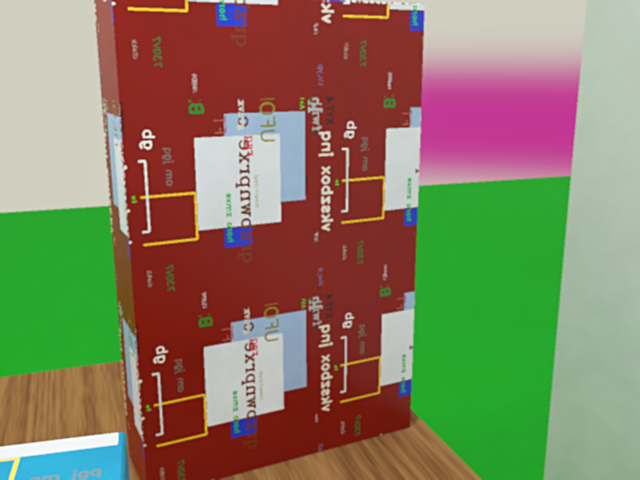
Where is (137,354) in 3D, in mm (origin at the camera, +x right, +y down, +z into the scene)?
(-101, 63, 382)

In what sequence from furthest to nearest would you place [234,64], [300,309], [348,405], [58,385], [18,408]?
[58,385] > [18,408] > [348,405] > [300,309] > [234,64]

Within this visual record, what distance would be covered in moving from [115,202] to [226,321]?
0.09 meters

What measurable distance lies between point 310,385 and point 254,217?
0.387 ft

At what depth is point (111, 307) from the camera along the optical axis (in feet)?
8.82

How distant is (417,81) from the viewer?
423 mm

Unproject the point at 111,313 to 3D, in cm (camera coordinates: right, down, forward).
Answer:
(-79.3, 28.0, 262.4)

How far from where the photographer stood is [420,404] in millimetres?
1922

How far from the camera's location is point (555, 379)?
77.5cm

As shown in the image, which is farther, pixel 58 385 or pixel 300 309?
pixel 58 385

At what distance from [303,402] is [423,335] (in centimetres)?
202.0

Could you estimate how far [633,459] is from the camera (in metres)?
0.67

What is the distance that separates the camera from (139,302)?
14.78 inches

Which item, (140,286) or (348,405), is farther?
(348,405)

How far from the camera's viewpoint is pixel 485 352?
2.27 m

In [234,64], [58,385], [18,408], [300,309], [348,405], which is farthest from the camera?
[58,385]

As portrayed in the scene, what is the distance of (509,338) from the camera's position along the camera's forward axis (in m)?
2.38

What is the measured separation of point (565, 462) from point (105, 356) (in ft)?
5.79

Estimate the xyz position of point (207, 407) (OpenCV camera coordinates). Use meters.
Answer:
(-0.067, 0.099, 0.408)

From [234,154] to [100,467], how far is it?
241mm

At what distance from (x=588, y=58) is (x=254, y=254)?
1.499 ft

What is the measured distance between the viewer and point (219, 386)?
1.341 ft
